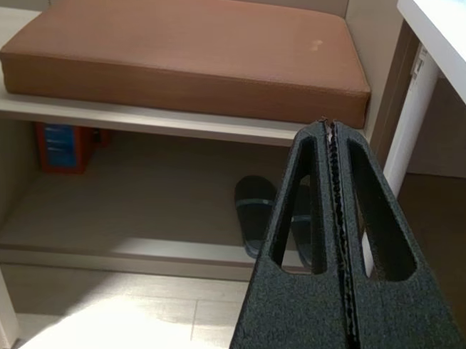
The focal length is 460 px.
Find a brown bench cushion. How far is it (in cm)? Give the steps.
Location: (127, 45)
Edge pixels: (15, 34), (362, 70)
Size in pixels = sqrt((362 - 15)^2 + (70 - 34)^2) = 349 px
Physical size: about 64.8 cm
Distance = focal length * physical size / size in pixels = 460 * 64.8 / 349 = 85.4 cm
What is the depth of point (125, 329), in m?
0.93
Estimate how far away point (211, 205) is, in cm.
115.2
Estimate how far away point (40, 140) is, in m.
1.13
